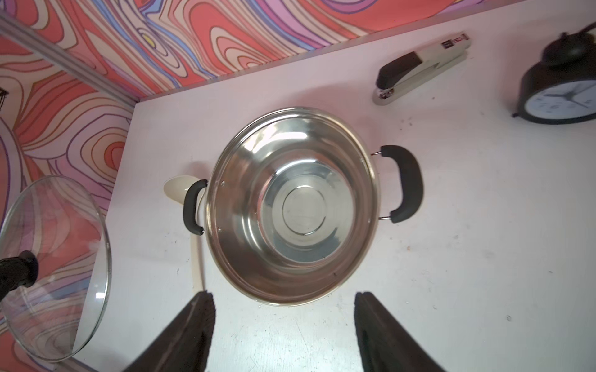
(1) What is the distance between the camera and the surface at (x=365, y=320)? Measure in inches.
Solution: Maybe 3.5 in.
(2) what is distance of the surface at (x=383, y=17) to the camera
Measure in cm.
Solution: It's 43.1 cm away.
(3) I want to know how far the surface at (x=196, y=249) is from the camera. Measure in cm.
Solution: 47.3 cm.
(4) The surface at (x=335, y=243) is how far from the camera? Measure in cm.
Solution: Estimated at 36.1 cm.
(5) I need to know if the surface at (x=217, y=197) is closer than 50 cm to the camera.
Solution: yes
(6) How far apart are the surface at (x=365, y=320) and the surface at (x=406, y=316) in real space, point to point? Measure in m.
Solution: The distance is about 0.281 m.
